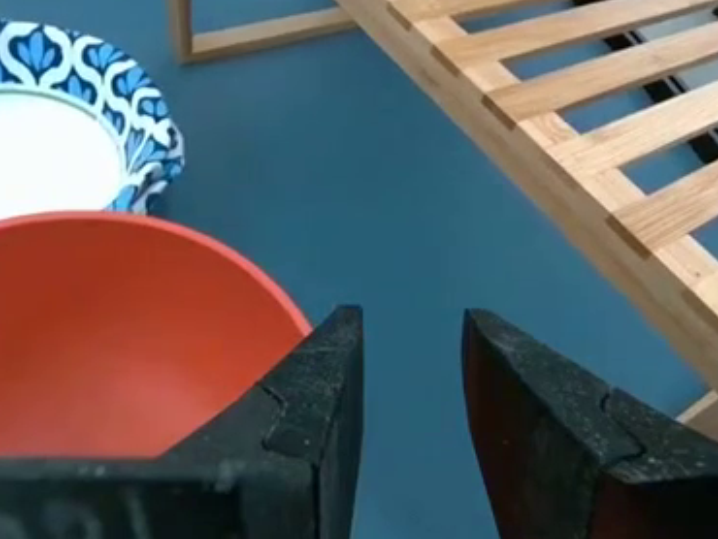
Please report the distance between the fingertips and the red bowl seen at (18,320). Answer: 16.5 centimeters.
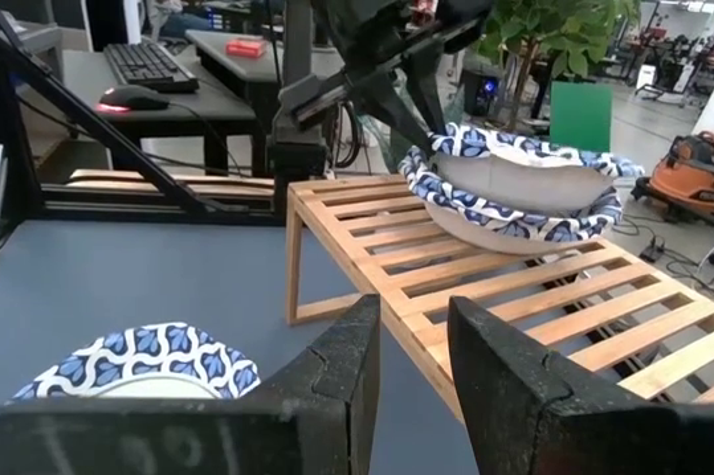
Please report the distance between the fingertips and the slats seen at (518,267). Answer: 26.7 centimeters.
